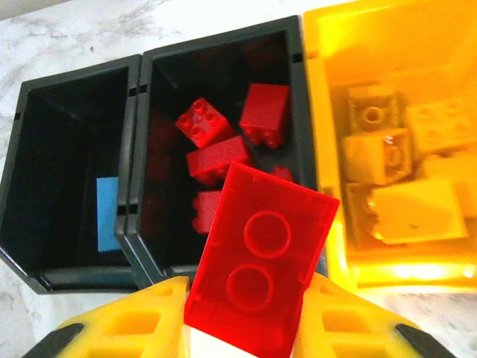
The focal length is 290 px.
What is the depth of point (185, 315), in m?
0.067
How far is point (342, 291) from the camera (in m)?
0.078
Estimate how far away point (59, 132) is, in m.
0.275
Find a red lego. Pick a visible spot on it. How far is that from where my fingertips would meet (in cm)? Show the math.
Where the fingertips would meet: at (240, 294), depth ~ 9.3 cm
Red lego: at (272, 223), depth ~ 8.2 cm
Forward = object depth - fingertip depth = 8.2 - 9.3 = -1.1 cm
Right of the fingertips ~ 0.9 cm
Down from the fingertips ~ -2.4 cm
Distance = sqrt(forward**2 + right**2 + down**2) = sqrt((-1.1)**2 + 0.9**2 + (-2.4)**2) = 2.8 cm
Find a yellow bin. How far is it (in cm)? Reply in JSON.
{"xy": [391, 65], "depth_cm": 23.3}
